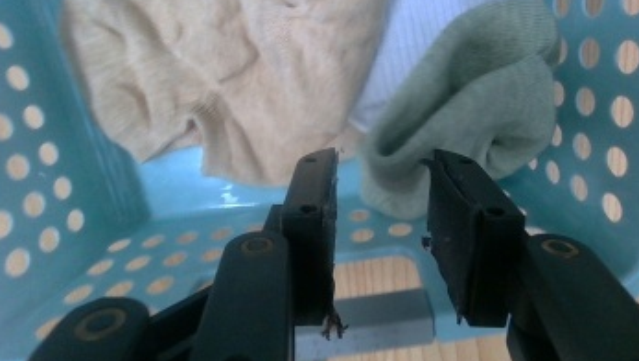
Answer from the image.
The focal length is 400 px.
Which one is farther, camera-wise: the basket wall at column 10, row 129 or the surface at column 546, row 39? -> The basket wall at column 10, row 129.
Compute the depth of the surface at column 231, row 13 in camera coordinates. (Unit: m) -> About 0.157 metres.
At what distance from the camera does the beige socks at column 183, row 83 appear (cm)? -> About 16.5 centimetres.
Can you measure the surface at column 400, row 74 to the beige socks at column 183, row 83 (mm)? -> About 88 millimetres.
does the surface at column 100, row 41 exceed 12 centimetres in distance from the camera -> Yes.
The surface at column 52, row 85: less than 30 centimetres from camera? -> Yes.
